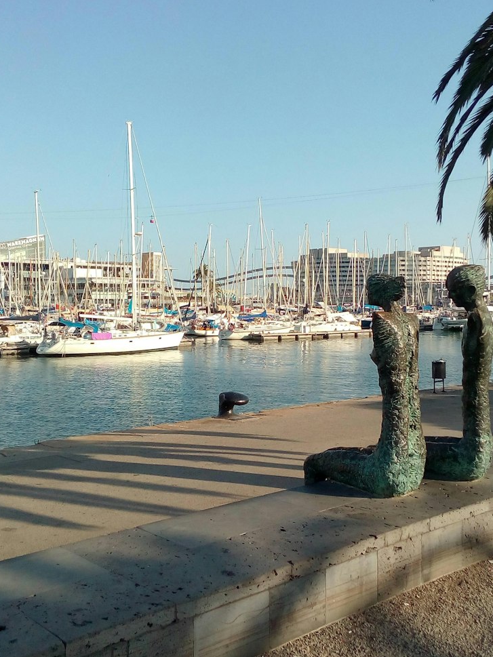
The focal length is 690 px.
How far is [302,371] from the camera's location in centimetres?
3783

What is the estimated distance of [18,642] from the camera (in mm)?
2905

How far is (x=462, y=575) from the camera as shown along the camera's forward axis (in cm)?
484

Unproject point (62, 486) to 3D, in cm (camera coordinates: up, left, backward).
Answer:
(-173, 200, -758)

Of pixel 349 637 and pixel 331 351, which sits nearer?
pixel 349 637

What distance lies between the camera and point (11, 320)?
66.2 metres

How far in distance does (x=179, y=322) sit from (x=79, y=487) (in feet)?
229

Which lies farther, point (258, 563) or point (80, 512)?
point (80, 512)

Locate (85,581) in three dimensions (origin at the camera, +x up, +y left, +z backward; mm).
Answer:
(-1323, 843, -3611)

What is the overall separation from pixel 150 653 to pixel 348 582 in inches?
55.0

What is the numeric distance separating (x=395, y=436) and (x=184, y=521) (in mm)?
1663

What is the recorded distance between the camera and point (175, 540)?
4.29 m

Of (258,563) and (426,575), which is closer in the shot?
(258,563)

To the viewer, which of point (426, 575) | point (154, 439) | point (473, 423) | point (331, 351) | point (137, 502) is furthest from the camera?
point (331, 351)

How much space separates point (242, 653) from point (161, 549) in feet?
2.64

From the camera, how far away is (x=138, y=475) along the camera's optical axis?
26.5 ft

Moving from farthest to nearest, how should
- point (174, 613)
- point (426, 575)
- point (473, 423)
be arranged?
point (473, 423)
point (426, 575)
point (174, 613)

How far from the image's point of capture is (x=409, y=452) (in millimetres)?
5195

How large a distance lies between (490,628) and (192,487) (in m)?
3.90

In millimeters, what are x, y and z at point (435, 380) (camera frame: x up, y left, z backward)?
(-1205, -4391, -16010)

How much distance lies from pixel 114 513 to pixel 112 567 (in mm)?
2668

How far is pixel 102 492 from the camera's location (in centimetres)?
726

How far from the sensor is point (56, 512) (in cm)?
648
